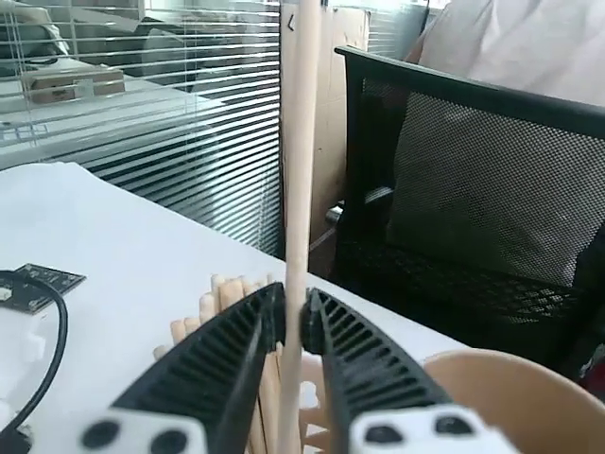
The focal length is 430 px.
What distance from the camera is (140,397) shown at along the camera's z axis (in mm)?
84

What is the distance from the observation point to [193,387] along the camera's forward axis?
0.09 meters

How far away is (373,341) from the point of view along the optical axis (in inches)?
4.05

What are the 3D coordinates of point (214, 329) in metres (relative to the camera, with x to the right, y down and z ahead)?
(-0.021, 0.027, 0.107)

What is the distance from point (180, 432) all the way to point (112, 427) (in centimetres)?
1.2

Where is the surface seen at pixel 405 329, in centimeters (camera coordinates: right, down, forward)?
(10.1, 10.2, 40.2)

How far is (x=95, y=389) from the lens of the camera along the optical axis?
0.33 meters

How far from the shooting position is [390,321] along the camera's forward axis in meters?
0.41

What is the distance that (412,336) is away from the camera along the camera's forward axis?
1.300ft

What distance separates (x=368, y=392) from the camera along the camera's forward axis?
0.284 feet

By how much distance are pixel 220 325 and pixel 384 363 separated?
1.62 inches

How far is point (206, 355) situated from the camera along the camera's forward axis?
9.8cm

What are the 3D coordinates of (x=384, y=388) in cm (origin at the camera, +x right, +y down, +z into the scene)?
(1.8, 3.4, 8.8)

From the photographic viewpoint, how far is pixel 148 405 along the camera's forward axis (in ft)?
0.27
